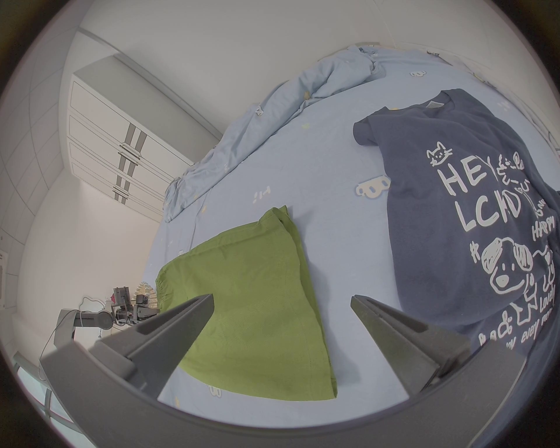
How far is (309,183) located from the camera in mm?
261

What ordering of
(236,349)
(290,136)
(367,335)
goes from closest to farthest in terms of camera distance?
1. (367,335)
2. (236,349)
3. (290,136)

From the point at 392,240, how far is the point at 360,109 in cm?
31.1

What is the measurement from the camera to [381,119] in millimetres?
177

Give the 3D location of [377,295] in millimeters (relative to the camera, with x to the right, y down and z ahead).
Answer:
(102, 74, 130)

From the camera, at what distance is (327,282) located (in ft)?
0.56

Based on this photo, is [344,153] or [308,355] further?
[344,153]

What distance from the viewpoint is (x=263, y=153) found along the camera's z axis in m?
0.44

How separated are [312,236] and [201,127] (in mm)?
1674

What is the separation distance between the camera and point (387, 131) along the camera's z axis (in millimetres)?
165

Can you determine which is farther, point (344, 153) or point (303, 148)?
point (303, 148)

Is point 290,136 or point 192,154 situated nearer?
point 290,136

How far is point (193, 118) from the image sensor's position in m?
1.20

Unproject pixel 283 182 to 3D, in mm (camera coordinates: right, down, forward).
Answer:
(9, -87, 306)

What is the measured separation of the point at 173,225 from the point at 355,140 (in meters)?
0.91

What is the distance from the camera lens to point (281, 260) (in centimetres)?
21.1

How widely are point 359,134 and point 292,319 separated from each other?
294mm

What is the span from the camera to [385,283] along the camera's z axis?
13.1cm

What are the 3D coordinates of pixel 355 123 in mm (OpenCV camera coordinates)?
(140, -185, 227)

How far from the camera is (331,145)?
27.0 cm

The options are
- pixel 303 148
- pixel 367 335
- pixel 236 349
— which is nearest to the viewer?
pixel 367 335

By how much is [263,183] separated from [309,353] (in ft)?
1.08

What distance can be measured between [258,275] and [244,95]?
4.976 ft
